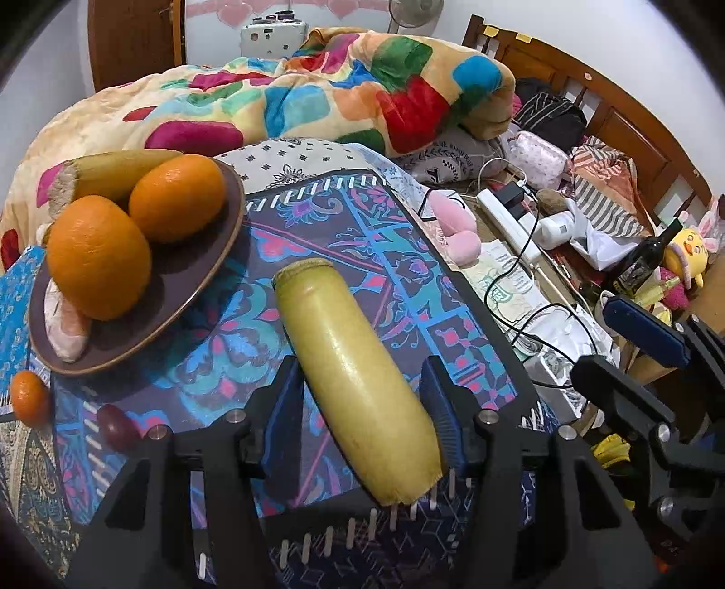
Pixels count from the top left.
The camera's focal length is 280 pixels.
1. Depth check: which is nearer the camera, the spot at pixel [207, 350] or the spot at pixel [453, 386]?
the spot at pixel [453, 386]
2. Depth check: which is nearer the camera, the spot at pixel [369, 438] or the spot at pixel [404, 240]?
the spot at pixel [369, 438]
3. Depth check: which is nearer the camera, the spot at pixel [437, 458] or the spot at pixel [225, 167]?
the spot at pixel [437, 458]
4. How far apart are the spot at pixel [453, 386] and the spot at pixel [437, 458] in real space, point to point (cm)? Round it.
3 cm
